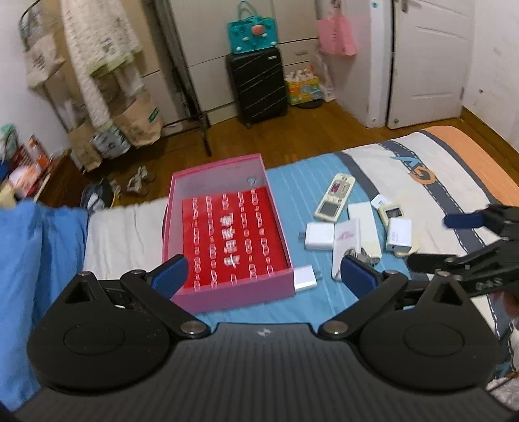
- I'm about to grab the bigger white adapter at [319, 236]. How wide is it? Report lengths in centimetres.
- About 5.7 cm
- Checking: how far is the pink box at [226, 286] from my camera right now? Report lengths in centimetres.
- About 33.7 cm
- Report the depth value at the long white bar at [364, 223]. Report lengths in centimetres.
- About 46.8 cm
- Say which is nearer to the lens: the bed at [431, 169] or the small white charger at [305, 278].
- The small white charger
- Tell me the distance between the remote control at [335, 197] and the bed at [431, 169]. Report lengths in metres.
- About 0.312 m
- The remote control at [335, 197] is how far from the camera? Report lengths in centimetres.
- About 53.6 cm
